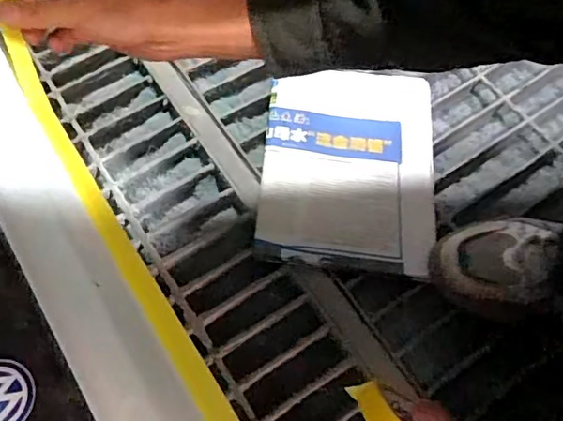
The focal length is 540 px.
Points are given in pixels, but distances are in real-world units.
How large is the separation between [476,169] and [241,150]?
0.303 m

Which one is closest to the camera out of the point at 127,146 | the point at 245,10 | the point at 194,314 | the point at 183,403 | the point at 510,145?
the point at 183,403

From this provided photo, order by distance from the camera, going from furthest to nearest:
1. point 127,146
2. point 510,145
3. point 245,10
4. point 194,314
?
1. point 510,145
2. point 127,146
3. point 194,314
4. point 245,10

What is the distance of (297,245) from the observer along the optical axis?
61.7 cm

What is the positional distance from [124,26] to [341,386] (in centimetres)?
41.5

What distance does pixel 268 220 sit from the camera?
62.2cm

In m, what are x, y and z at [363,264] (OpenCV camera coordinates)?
(0.089, 0.059, 0.616)

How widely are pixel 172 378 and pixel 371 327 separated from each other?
1.196 ft

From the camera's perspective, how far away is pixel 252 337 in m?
0.589

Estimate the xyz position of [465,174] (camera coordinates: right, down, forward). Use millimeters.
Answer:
(234, -47, 722)

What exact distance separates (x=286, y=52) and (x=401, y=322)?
34.0cm

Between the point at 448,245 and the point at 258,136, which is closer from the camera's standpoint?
the point at 448,245

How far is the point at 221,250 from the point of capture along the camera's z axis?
0.633 m

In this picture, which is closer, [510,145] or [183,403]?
[183,403]

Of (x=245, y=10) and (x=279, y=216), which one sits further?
(x=279, y=216)

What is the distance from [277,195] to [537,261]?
274 mm

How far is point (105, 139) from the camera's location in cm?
68.3

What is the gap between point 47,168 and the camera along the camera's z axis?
325mm

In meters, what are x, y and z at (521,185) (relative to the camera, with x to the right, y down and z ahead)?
(0.295, -0.033, 0.707)

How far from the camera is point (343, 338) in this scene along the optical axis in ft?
1.958

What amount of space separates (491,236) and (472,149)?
17.3 centimetres

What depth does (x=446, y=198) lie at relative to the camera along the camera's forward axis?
2.279 ft

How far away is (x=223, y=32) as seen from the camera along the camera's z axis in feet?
1.267
